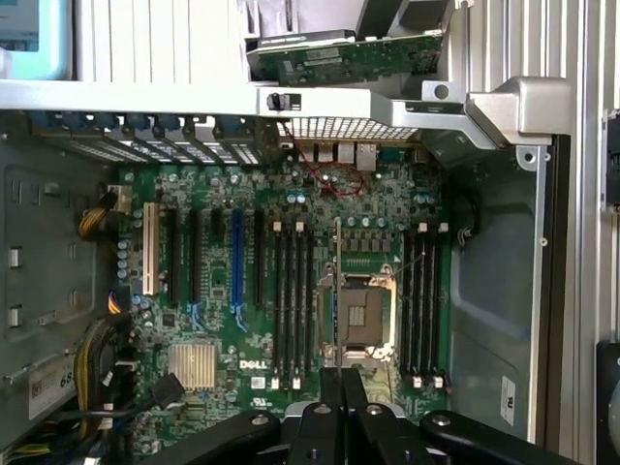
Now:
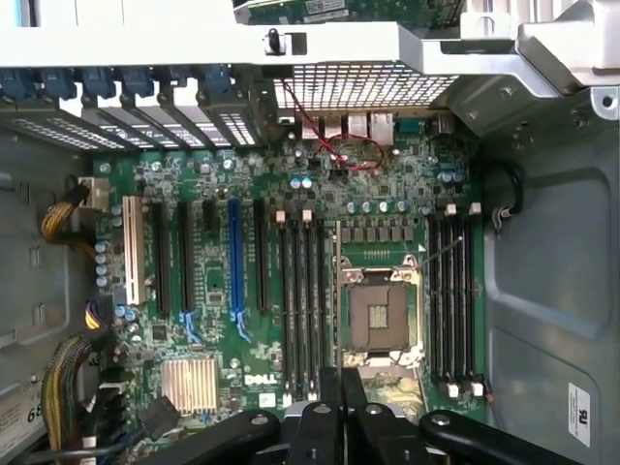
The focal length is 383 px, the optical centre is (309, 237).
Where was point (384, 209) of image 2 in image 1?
[366, 224]
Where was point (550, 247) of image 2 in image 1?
[496, 264]
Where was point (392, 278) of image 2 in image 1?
[370, 283]
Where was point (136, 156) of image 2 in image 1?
[156, 168]
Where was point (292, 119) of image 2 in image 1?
[290, 145]
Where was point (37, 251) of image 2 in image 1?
[73, 246]
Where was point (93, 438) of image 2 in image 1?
[111, 404]
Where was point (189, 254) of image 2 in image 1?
[197, 254]
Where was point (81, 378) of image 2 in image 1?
[102, 355]
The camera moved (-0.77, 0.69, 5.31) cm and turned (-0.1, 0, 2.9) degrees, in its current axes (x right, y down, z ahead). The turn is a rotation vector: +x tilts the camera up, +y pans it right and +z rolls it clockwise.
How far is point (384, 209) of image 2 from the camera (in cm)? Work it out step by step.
Same point in image 1: (366, 224)
Lens distortion: small
With the camera's turn undone = (366, 224) rotated by (0.1, 0, -2.9) degrees = (365, 220)
Shift in x = 365 - 384 = -19 px
Pixels from centre = 365 - 309 = 56 px
Depth = (focal length · move right - pixels from centre · move ahead) / shift = (383 · (-0.77) - 56 · 5.31) / (-19) = (-294.91 - 297.36) / (-19) = -592.27 / (-19) = 31.2 cm
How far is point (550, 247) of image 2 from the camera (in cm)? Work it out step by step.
Same point in image 1: (496, 264)
Lens distortion: small
With the camera's turn undone = (496, 264) rotated by (0.1, 0, -2.9) degrees = (497, 254)
Shift in x = 497 - 550 = -53 px
Pixels from centre = 497 - 309 = 188 px
Depth = (focal length · move right - pixels from centre · move ahead) / shift = (383 · (-0.77) - 188 · 5.31) / (-53) = (-294.91 - 998.28) / (-53) = -1293.19 / (-53) = 24.4 cm
